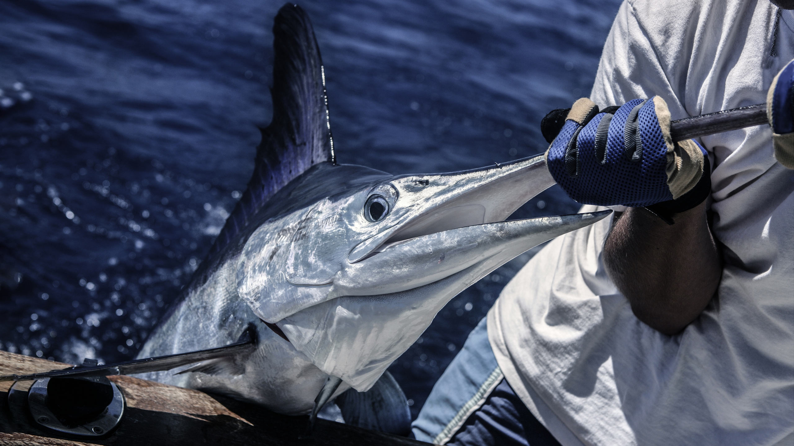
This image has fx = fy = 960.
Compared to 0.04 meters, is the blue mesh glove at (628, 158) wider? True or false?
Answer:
True
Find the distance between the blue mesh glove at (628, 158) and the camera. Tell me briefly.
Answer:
About 0.844 meters.
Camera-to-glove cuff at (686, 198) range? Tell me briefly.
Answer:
Around 0.920 meters.
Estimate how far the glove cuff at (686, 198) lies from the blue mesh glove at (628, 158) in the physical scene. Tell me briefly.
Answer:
It's about 0.111 meters.
